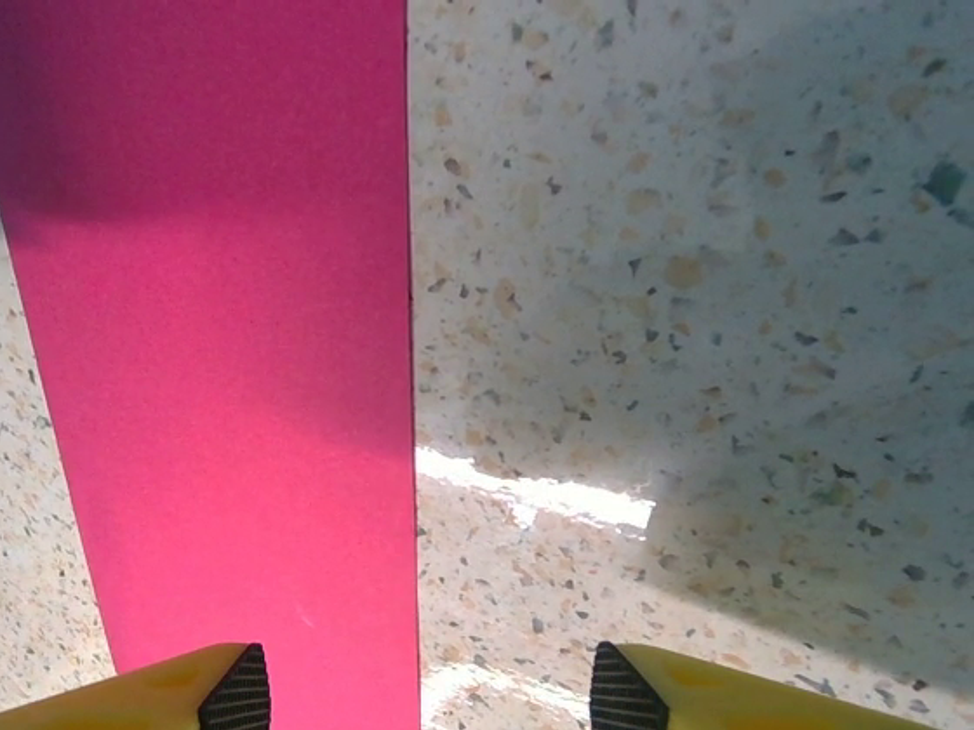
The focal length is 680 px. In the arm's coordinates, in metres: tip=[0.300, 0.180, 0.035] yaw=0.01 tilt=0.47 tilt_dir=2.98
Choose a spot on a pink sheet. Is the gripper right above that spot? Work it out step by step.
Pink sheet: pixel (199, 157)
Where the gripper would land: (503, 571)
Error right in the image ≈ -0.055 m
Error up in the image ≈ 0.066 m
Image right, in the arm's axes = (cos(yaw), sin(yaw)) = (cos(0.01), sin(0.01)) = (1.000, 0.010)
Image up, in the arm's axes = (-sin(yaw), cos(yaw)) = (-0.010, 1.000)
Move = error right * image right + error up * image up = -0.055 * (1.000, 0.010) + 0.066 * (-0.010, 1.000) = (-0.056, 0.065) m
New position = tip + move = (0.300, 0.180) + (-0.056, 0.065) = (0.244, 0.245) m
Distance to move = sqrt((-0.056)^2 + 0.065^2) = 0.086 m
Lined up (within 0.02 m)? 0.086 >= 0.02, so no
